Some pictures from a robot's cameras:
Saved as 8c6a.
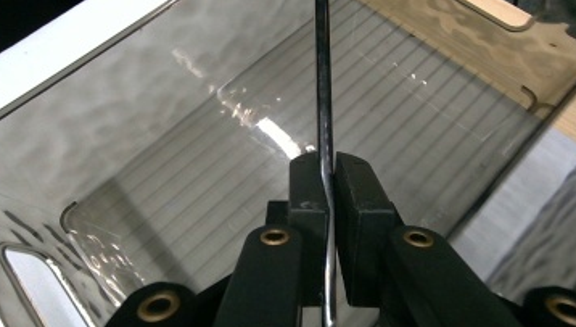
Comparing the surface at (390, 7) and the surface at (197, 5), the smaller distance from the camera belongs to the surface at (197, 5).
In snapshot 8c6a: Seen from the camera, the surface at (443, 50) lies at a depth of 22.8 centimeters.
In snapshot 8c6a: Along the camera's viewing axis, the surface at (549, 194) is 18.9 centimeters out.
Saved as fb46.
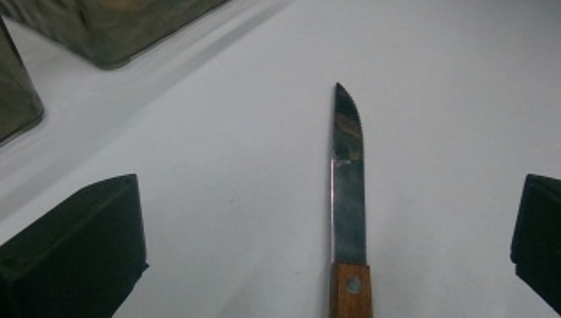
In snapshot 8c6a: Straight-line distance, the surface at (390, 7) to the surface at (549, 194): 15.5 centimeters.
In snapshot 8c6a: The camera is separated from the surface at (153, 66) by 17.6 centimeters.
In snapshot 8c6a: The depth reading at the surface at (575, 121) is 19.6 centimeters.
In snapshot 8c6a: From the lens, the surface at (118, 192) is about 20.3 centimeters away.
